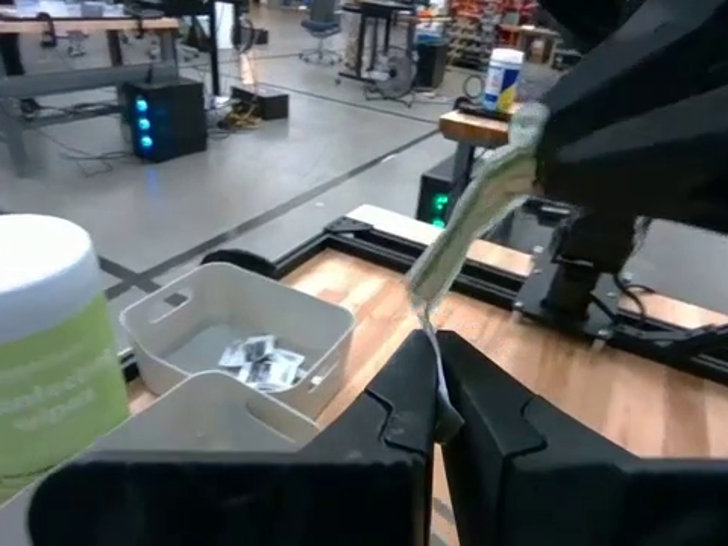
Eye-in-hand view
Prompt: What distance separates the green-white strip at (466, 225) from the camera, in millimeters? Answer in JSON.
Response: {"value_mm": 103}

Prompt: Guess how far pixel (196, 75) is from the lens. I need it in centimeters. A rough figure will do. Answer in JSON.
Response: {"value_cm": 420}

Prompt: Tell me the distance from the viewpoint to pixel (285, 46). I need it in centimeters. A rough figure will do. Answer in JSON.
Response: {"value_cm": 606}

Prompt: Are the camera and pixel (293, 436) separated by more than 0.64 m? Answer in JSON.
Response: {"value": false}

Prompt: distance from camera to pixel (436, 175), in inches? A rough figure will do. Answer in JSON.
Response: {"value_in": 86}

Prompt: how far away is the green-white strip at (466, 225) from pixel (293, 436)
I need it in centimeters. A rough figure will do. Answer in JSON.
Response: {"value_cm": 32}

